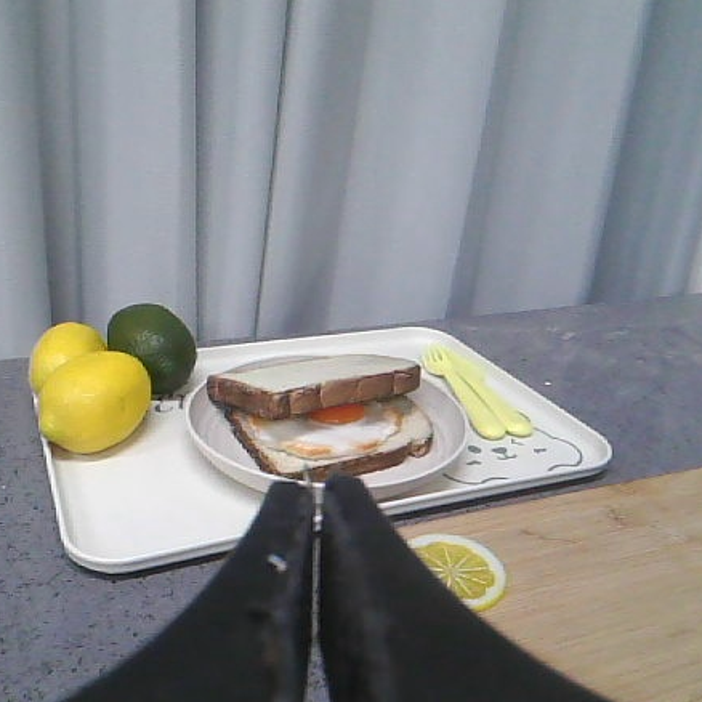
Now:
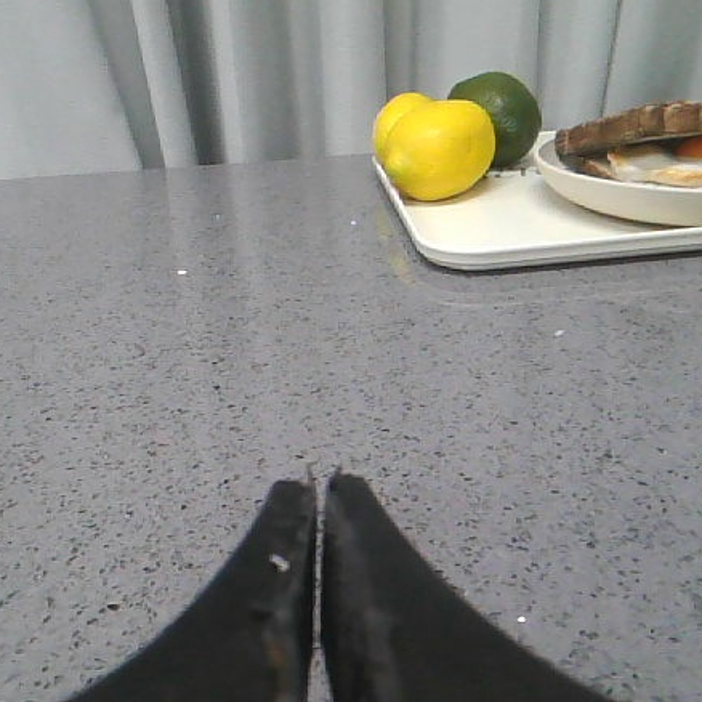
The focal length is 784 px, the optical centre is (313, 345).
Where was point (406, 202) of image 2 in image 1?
[61, 455]
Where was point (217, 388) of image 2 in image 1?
out of view
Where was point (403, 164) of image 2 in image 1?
[55, 427]
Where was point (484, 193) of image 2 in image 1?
[142, 438]
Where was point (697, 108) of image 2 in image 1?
[317, 390]
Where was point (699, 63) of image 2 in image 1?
[337, 269]
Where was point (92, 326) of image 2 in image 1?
out of view
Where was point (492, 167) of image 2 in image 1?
[153, 394]
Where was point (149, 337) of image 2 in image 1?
out of view
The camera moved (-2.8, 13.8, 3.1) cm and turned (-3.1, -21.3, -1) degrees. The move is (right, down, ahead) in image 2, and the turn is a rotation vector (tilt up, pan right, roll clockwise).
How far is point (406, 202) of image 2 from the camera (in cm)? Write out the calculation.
In image 1: (61, 455)
Lens distortion: small
Without the rotation = (61, 455) rotated by (3.1, 21.3, 1) degrees = (360, 406)
Disparity in y = 406 - 202 = 204 px
Pixels from centre = 406 - 345 = 61 px
Depth = (focal length * move down - pixels from centre * move ahead) / disparity = (784 * 13.8 - 61 * 3.1) / 204 = (10819.2 - 189.1) / 204 = 10630.1 / 204 = 52.1 cm
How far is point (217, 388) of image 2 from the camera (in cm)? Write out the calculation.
In image 1: out of view, so can't triangulate
Estimated depth ≈ 32.0 cm
